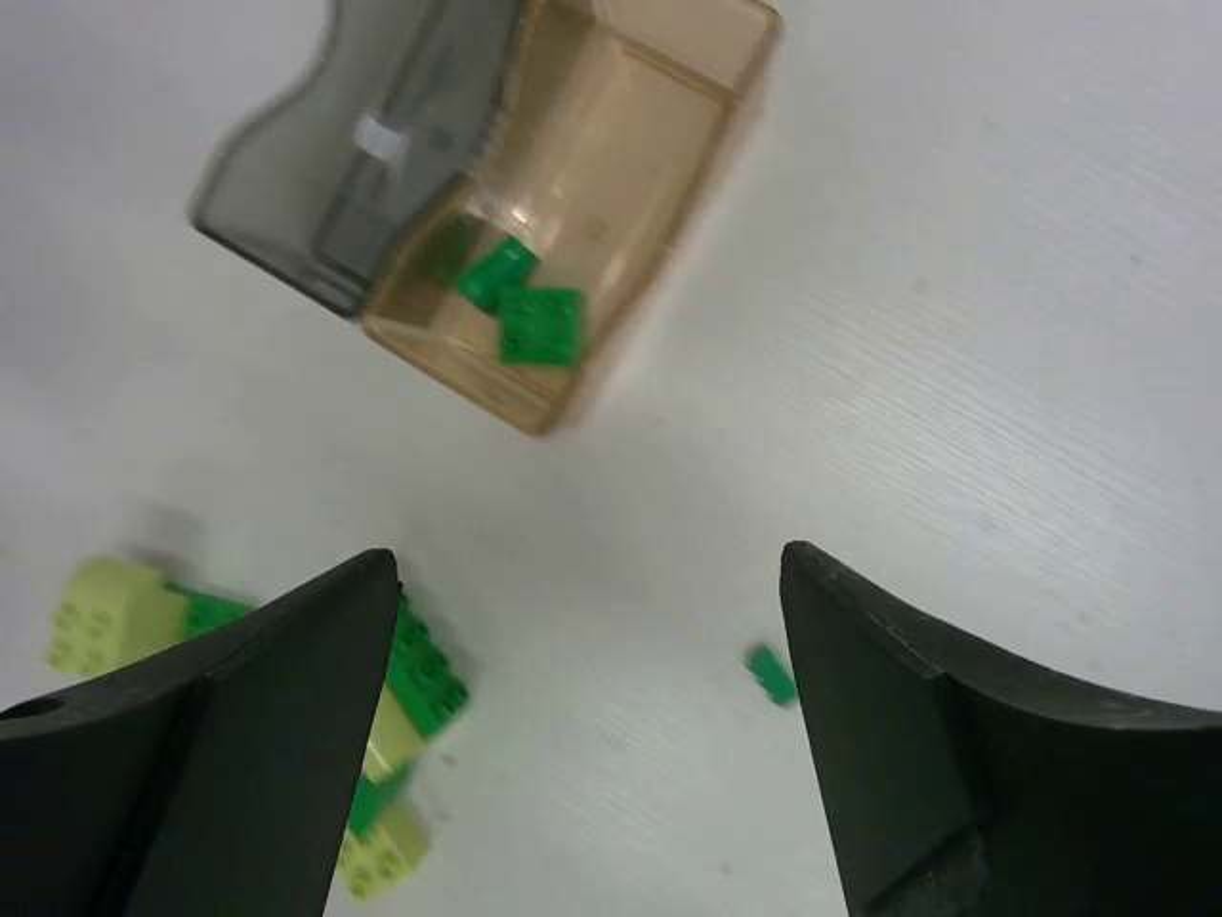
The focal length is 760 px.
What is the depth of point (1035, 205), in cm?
28.6
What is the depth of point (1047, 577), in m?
0.291
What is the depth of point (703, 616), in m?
0.314
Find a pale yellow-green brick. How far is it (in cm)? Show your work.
Location: (375, 860)
Opposite edges: (368, 831), (398, 880)
Size in the image = √((398 - 368)² + (880 - 831)²) = 57 px
Real size ≈ 2.5 cm
Distance from the camera = focal length × real size / size in the image = 760 × 2.5 / 57 = 33.3 cm
